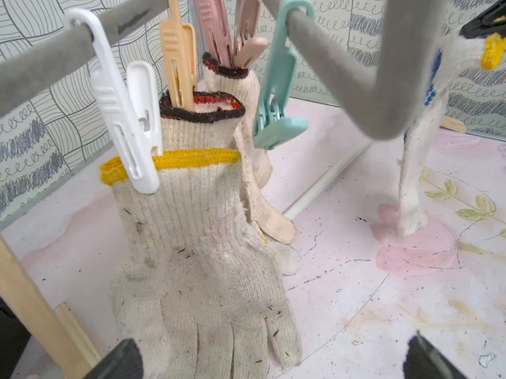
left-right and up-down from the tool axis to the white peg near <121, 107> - 6.4 centimetres left, 5.6 centimetres up
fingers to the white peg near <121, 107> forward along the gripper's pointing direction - 6.6 centimetres
